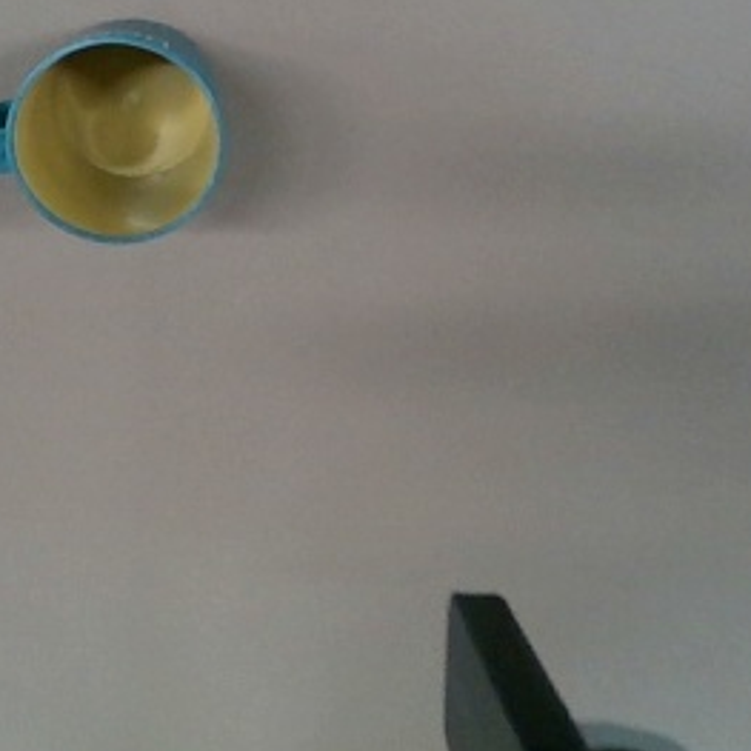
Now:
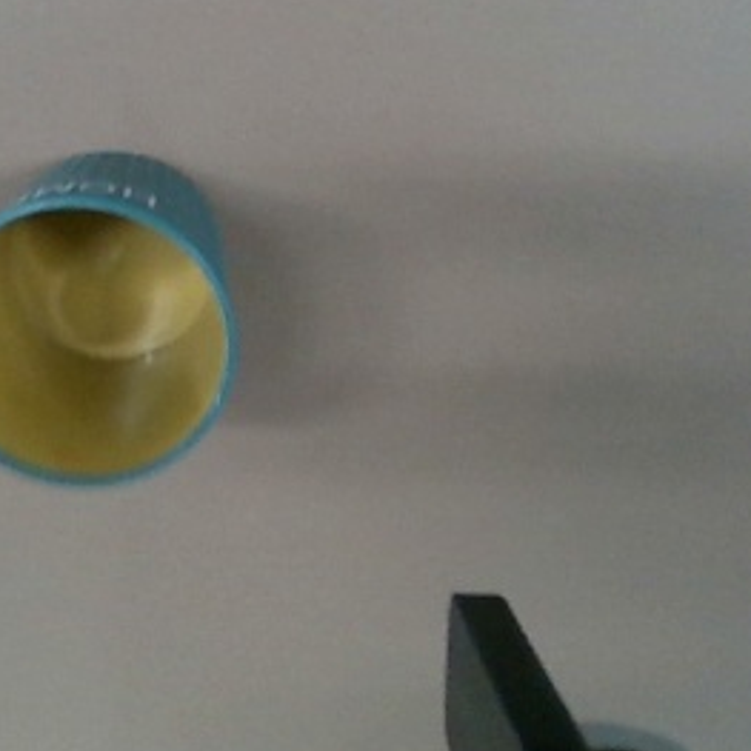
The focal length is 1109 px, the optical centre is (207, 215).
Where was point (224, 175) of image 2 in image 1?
[216, 37]
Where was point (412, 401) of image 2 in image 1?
[357, 210]
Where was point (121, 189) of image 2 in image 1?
[144, 36]
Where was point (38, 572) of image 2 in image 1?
[75, 343]
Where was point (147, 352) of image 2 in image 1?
[155, 172]
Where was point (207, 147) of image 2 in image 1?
[203, 15]
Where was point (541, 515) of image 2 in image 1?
[454, 299]
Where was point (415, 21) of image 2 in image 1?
out of view
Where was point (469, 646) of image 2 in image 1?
on the gripper
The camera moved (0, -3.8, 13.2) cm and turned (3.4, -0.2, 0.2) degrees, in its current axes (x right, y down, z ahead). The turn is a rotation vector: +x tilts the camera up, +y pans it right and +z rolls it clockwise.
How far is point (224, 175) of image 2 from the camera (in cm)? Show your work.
In image 1: (216, 37)
Lens distortion: small
Without the rotation = (216, 37) rotated by (-3.4, 0.2, -0.2) degrees = (219, 104)
Disparity in y = 104 - 175 = -71 px
Pixels from centre = 104 - 215 = -111 px
Depth = (focal length * move down - pixels from centre * move ahead) / disparity = (1109 * (-3.8) - (-111) * 13.2) / (-71) = (-4214.2 - (-1465.2)) / (-71) = -2749 / (-71) = 38.7 cm
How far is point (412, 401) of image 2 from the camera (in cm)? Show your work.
In image 1: (357, 210)
Lens distortion: small
Without the rotation = (357, 210) rotated by (-3.4, 0.2, -0.2) degrees = (361, 275)
Disparity in y = 275 - 401 = -126 px
Pixels from centre = 275 - 215 = 60 px
Depth = (focal length * move down - pixels from centre * move ahead) / disparity = (1109 * (-3.8) - 60 * 13.2) / (-126) = (-4214.2 - 792) / (-126) = -5006.2 / (-126) = 39.7 cm
